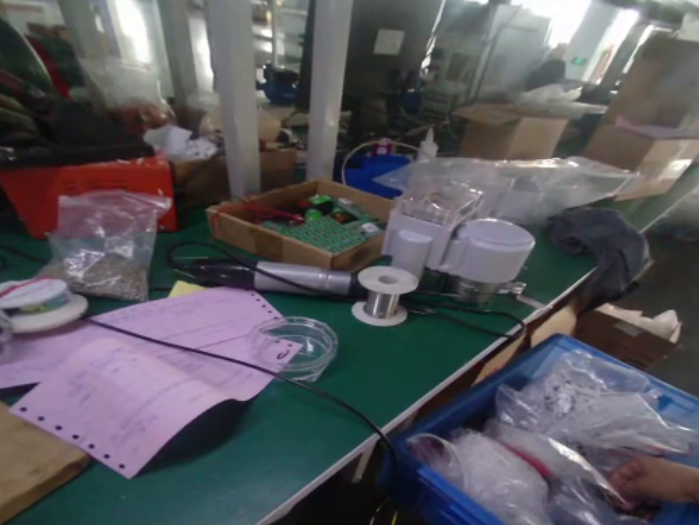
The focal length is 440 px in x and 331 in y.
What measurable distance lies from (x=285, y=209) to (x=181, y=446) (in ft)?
1.48

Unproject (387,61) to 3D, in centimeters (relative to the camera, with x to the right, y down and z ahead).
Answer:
(9.1, -57.1, 115.0)

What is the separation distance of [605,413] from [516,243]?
323 millimetres

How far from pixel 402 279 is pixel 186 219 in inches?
14.37

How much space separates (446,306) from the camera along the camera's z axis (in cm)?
47.6

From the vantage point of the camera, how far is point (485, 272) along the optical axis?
0.46m

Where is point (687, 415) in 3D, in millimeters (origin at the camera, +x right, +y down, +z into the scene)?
(467, 272, 527)

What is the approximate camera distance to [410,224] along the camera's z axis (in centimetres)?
45.4

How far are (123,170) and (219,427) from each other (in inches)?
15.74

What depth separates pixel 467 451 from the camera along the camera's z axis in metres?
0.43

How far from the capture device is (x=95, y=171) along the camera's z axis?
20.90 inches

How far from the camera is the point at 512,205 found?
2.356 feet

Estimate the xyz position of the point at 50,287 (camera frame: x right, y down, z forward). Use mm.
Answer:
(-255, 32, 391)

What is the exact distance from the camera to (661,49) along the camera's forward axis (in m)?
1.19

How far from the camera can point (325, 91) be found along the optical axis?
0.67 m

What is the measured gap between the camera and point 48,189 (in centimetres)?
51.8

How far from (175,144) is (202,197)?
116 mm

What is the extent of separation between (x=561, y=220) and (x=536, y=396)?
360mm
